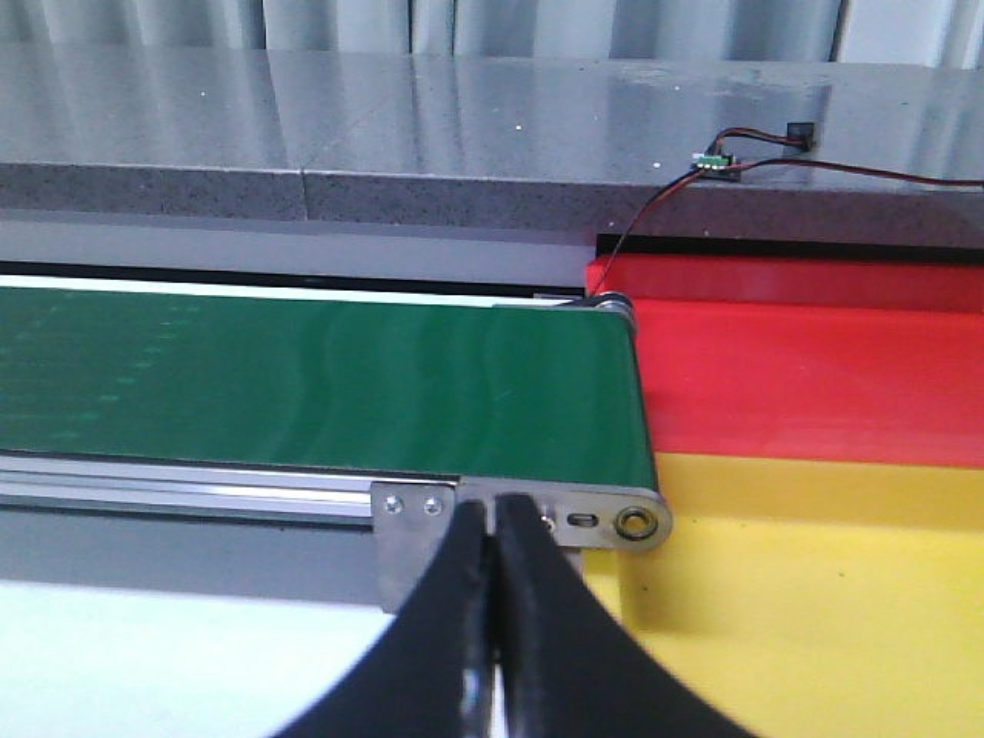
Operator: If the end effector should aim straight at the yellow tray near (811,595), what in-plane move is needed?
(1) left 13.4 centimeters, up 14.1 centimeters (2) left 13.4 centimeters, down 14.1 centimeters (3) right 13.4 centimeters, down 14.1 centimeters (4) right 13.4 centimeters, up 14.1 centimeters
Robot: 3
Operator: Advance the TCP 10 centimeters along its approach direction: would it remain short of the yellow tray?
(1) No (2) Yes
Robot: 2
